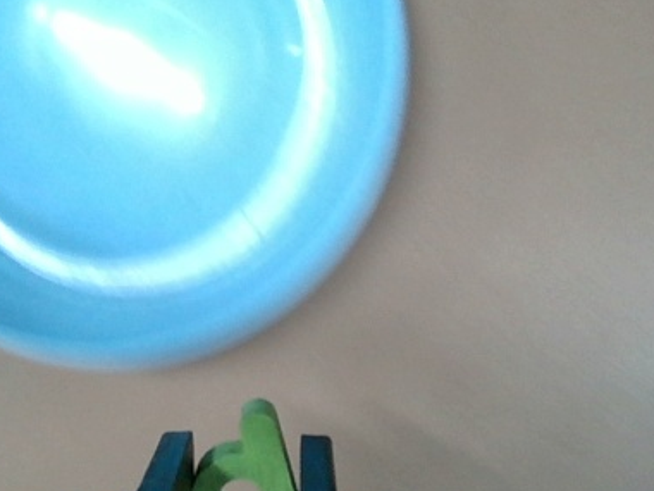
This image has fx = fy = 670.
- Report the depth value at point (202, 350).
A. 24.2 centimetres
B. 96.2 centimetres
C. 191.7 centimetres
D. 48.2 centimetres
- A.
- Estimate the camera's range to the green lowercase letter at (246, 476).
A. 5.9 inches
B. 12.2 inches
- A.
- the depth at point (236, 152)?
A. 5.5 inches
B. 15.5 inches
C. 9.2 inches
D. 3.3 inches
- C.
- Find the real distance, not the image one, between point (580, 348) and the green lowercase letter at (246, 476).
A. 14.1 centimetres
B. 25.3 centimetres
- A.
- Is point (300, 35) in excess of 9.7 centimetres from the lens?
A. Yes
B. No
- A.
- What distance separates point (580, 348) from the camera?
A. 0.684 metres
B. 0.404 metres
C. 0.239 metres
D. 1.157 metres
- C.
